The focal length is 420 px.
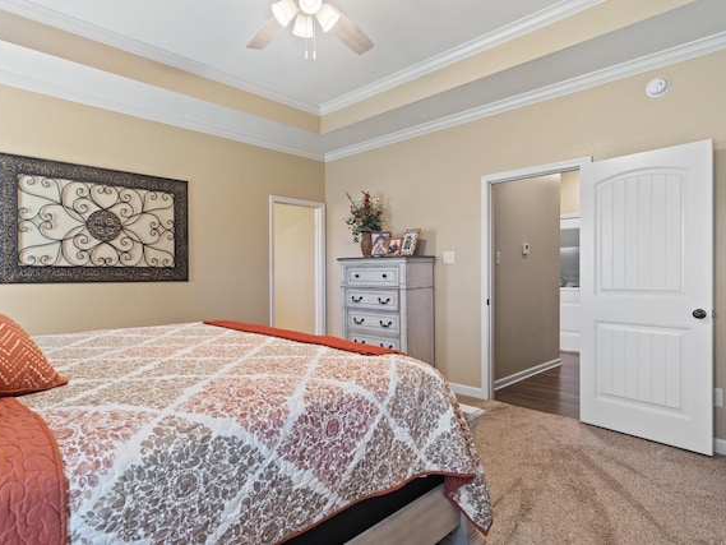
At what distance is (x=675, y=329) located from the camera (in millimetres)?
2719

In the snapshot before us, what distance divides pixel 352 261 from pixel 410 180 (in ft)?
3.29

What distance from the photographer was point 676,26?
249 centimetres

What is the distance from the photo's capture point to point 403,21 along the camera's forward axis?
2808mm

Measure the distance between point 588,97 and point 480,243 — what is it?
134 centimetres

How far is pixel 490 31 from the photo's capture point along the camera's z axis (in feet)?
9.66

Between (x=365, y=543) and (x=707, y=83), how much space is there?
3246 mm

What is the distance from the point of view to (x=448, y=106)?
3624mm

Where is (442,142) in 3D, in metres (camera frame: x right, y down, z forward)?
(0.75, -1.24, 4.01)

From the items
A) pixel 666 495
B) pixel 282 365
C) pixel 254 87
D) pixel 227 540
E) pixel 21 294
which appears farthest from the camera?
pixel 254 87

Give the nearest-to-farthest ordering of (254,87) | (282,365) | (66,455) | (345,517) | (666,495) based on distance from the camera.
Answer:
(66,455)
(345,517)
(282,365)
(666,495)
(254,87)

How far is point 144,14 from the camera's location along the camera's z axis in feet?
8.77

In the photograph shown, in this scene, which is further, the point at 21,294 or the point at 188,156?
the point at 188,156

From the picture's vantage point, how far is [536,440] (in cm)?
283

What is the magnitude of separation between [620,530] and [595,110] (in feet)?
8.85

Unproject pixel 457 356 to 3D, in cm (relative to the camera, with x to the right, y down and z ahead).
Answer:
(87, 78, 391)

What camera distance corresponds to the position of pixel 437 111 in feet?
12.3

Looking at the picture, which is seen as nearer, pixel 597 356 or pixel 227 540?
pixel 227 540

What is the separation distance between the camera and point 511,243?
4346 millimetres

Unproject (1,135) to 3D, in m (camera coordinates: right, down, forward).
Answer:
(-2.52, -0.95, 2.83)

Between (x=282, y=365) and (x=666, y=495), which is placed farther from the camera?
(x=666, y=495)

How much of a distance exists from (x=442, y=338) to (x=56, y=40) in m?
3.77

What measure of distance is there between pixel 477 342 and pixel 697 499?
183 centimetres
